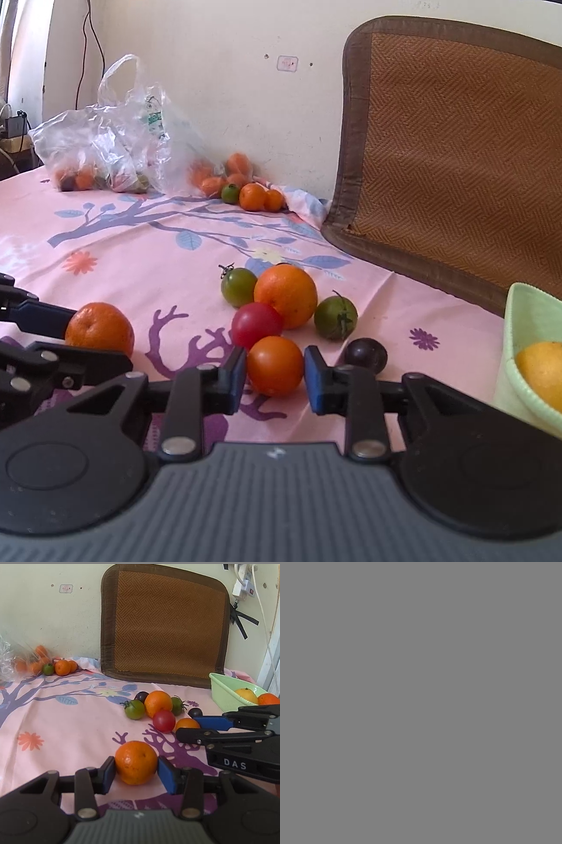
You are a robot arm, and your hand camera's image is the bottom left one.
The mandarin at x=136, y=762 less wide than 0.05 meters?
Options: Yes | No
Yes
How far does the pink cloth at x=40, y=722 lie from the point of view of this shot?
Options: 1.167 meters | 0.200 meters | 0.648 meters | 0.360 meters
0.200 meters
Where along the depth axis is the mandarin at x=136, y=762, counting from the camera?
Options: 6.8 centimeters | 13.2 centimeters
13.2 centimeters
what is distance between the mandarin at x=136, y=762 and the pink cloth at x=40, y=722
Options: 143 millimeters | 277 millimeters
143 millimeters
